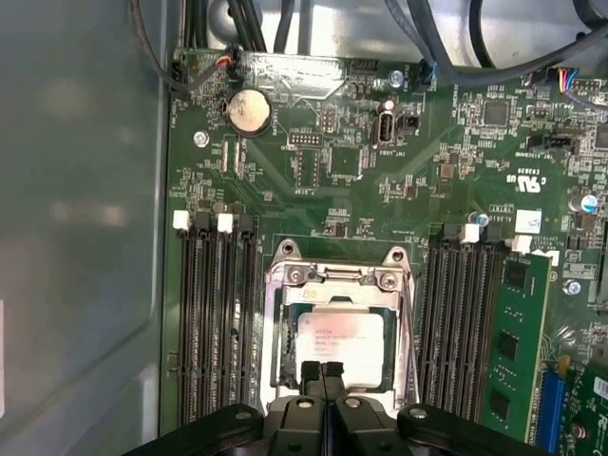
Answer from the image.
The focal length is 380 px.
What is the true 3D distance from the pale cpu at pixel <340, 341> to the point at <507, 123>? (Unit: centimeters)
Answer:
About 13.8 centimeters.
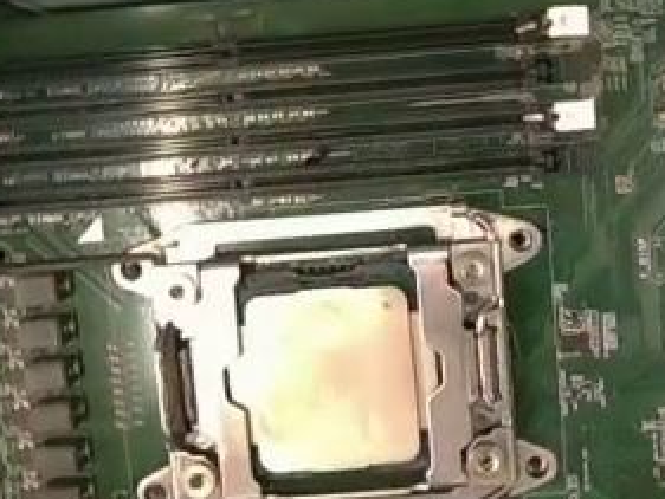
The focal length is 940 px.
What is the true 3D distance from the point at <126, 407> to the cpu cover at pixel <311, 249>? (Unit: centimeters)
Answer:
About 6.1 centimeters.
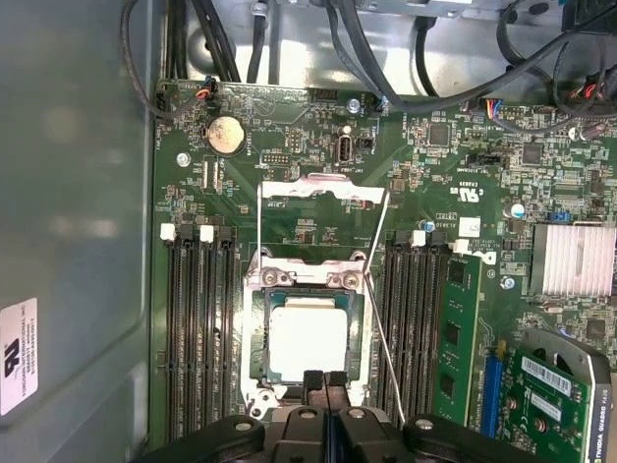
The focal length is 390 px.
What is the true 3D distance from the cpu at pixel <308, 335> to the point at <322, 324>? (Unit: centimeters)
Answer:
About 1.0 centimeters.
